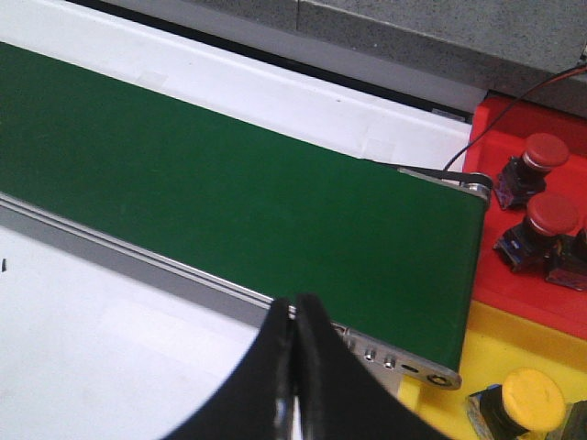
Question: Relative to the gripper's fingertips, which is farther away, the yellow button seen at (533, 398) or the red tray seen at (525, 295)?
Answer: red tray

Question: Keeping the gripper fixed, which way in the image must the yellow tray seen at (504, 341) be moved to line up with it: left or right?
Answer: left

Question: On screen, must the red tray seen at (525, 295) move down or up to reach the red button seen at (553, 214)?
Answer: up

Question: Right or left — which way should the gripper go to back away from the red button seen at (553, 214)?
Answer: left

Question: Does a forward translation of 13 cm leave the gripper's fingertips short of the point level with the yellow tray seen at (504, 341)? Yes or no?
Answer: Yes

